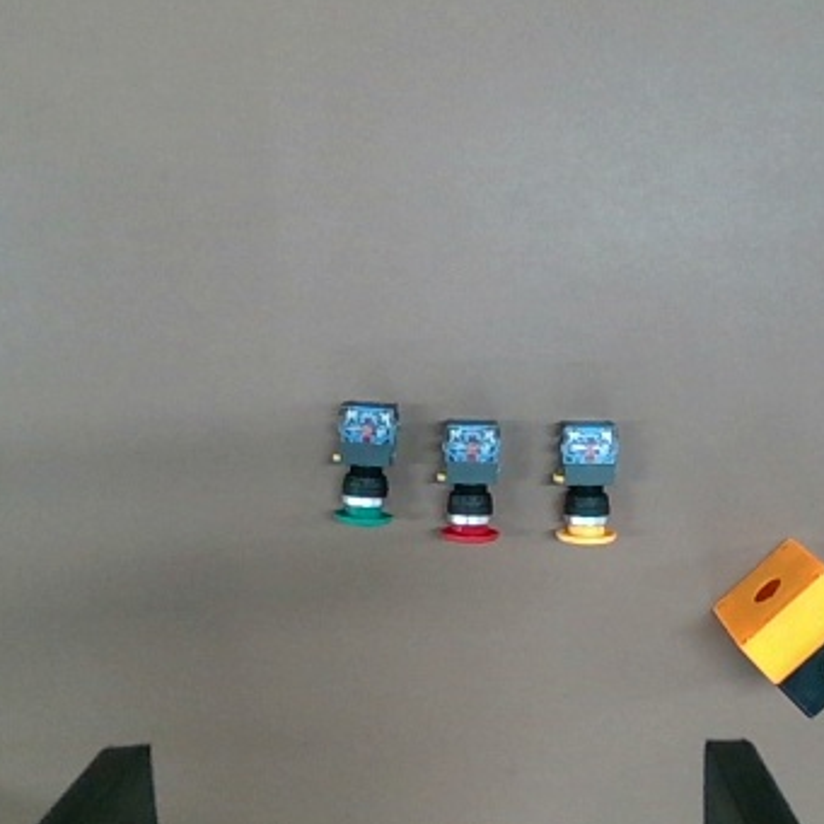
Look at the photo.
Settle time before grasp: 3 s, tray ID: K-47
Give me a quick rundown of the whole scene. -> Three push-button switches lie in a row on a plain grey-brown surface, with green, red and yellow caps. A yellow and black box is partly in view at the right edge. Two dark gripper fingers show at the bottom corners.
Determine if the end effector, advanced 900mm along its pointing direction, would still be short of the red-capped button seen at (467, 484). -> No
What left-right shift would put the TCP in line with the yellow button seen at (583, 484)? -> 73mm to the right
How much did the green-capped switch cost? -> Can't tell its price from the photo.
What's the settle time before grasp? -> The settle time is 3 s.
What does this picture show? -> It shows three push-button switches with different coloured caps on a plain surface, with part of a yellow and black box off to the right.
